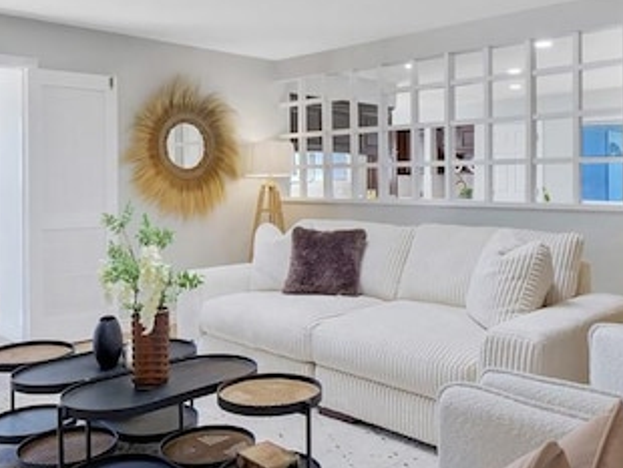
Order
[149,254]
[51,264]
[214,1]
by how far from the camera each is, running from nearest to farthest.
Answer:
[149,254] < [214,1] < [51,264]

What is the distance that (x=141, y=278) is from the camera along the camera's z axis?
260 cm

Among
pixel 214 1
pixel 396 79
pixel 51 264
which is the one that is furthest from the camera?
pixel 396 79

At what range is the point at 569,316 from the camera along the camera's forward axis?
2.88 metres

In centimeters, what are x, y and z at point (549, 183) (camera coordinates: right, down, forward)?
(311, -66, 826)

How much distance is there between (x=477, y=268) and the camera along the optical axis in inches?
134

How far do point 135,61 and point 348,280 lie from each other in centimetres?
258

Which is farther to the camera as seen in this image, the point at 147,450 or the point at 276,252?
the point at 276,252

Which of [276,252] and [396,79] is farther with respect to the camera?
[396,79]

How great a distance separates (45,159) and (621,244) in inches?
157

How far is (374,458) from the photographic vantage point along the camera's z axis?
113 inches

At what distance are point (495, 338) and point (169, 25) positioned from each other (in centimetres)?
337

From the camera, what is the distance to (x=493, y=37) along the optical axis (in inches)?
175

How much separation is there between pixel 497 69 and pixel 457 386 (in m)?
5.29

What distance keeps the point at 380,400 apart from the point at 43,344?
1623mm

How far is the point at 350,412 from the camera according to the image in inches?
129

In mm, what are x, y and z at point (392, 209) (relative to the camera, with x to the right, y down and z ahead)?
(657, -194, 5120)

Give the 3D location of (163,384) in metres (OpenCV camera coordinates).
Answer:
(-0.57, 0.58, 2.59)

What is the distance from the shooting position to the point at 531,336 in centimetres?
263

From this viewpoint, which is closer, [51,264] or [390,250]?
[390,250]

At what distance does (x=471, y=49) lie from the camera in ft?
15.1

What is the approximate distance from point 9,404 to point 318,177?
3166 millimetres

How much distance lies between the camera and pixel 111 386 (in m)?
2.57
